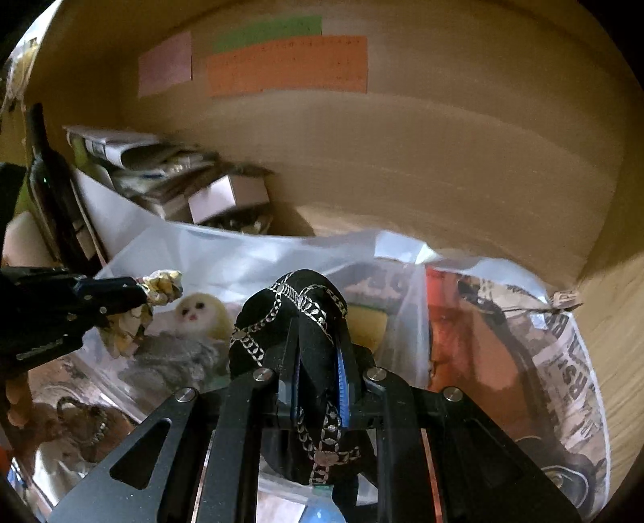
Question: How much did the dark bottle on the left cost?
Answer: The photo gives no way to tell what the bottle cost.

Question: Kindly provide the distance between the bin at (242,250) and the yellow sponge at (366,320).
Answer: 14.4 centimeters

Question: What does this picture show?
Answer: A black gripper holds a dark cloth with a chain pattern above a clear plastic container, with a bottle, folded papers and other clutter around it inside a curved, light brown enclosure.

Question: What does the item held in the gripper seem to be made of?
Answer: Fabric

